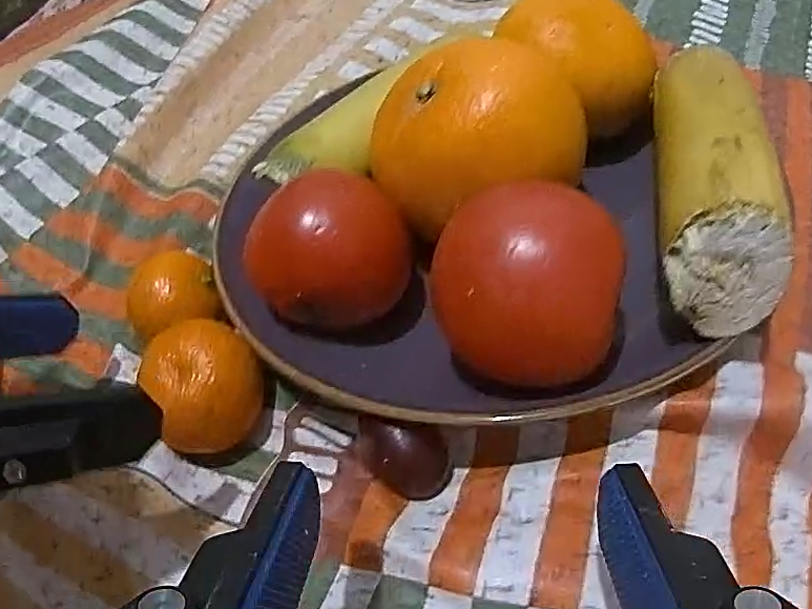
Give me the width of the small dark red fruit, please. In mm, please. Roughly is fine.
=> About 24 mm.
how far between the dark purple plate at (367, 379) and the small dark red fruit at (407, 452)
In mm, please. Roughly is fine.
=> About 22 mm.
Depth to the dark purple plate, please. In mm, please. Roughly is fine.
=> About 165 mm.
